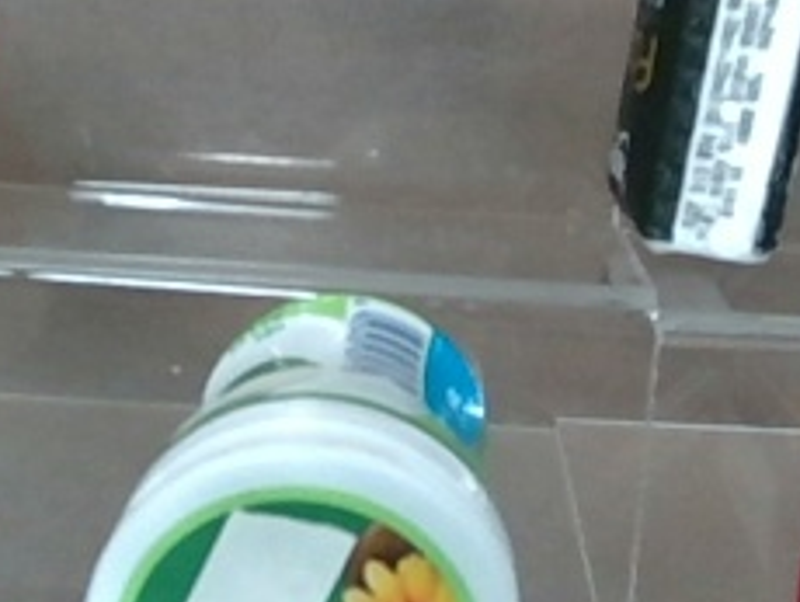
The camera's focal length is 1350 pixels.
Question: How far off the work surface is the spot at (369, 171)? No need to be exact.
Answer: 0 centimeters

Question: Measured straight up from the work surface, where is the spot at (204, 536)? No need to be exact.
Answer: 23 centimeters

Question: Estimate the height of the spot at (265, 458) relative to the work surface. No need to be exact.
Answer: 23 centimeters

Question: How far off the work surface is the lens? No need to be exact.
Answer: 39 centimeters

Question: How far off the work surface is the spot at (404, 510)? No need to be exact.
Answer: 23 centimeters

